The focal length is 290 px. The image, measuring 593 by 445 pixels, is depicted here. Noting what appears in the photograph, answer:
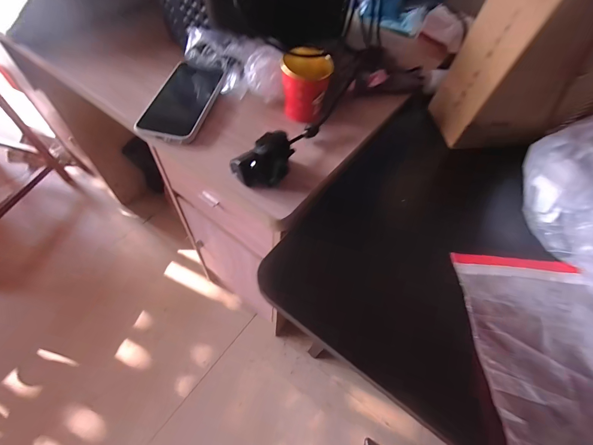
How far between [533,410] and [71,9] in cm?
85.2

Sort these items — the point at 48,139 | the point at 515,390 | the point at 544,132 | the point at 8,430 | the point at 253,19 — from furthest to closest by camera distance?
the point at 48,139 → the point at 8,430 → the point at 253,19 → the point at 544,132 → the point at 515,390

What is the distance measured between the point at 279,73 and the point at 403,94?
0.23 m

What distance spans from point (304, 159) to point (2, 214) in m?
1.28

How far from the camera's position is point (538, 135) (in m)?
0.38

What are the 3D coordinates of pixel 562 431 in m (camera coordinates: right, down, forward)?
(0.222, 0.174, 0.241)

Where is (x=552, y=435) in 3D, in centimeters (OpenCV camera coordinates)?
(21.2, 17.6, 23.9)

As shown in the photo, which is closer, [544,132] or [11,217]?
[544,132]

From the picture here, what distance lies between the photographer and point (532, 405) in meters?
0.25

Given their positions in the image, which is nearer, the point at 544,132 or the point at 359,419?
the point at 544,132

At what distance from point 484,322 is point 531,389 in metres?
0.06

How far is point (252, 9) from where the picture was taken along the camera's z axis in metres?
0.41

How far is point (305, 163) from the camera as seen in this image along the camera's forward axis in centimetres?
37.4

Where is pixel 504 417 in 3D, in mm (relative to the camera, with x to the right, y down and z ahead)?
(168, 158, 234)

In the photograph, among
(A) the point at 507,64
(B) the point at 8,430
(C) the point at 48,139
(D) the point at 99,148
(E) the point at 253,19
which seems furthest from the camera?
(C) the point at 48,139

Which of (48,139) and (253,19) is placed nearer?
(253,19)

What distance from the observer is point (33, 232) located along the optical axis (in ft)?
3.77

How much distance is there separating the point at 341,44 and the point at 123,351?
1023 mm

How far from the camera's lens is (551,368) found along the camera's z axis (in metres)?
0.27

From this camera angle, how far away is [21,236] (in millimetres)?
1113

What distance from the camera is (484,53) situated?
360mm

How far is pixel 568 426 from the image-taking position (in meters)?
0.24

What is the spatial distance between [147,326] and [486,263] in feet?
3.29
